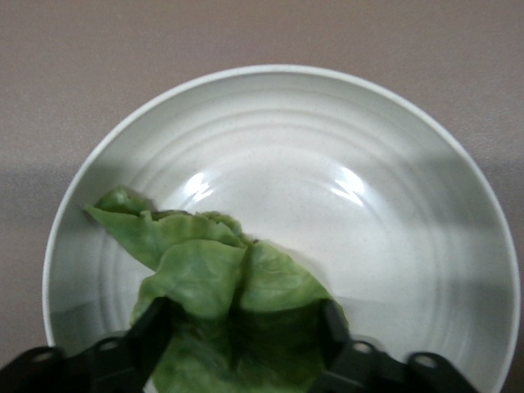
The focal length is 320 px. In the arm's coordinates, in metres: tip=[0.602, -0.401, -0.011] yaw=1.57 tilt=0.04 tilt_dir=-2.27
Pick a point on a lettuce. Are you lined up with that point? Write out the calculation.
Lettuce: at (246, 337)
Going straight down, the gripper lands at: (244, 319)
Offset right in the image ≈ 0.003 m
Offset up in the image ≈ 0.002 m
Image right, in the arm's axes = (cos(yaw), sin(yaw)) = (cos(1.57), sin(1.57)) = (0.001, 1.000)
Image up, in the arm's axes = (-sin(yaw), cos(yaw)) = (-1.000, 0.001)
Move = offset right × image right + offset up × image up = 0.003 × (0.001, 1.000) + 0.002 × (-1.000, 0.001) = (-0.002, 0.003) m
New position = tip + move = (0.602, -0.401) + (-0.002, 0.003) = (0.600, -0.398) m
Distance to move = √((-0.002)² + 0.003²) = 0.004 m
Lined up (within 0.02 m)? 0.004 < 0.02, so yes
